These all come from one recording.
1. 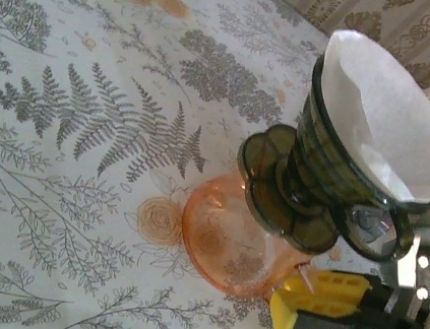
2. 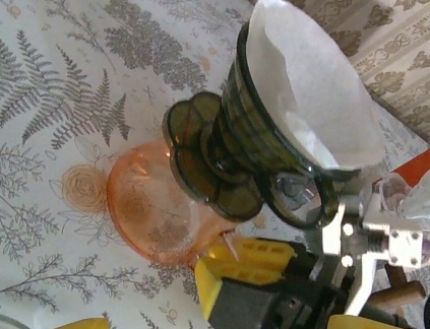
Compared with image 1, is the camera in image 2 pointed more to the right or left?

right

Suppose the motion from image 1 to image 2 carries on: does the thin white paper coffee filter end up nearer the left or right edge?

left

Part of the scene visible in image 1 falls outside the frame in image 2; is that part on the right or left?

left

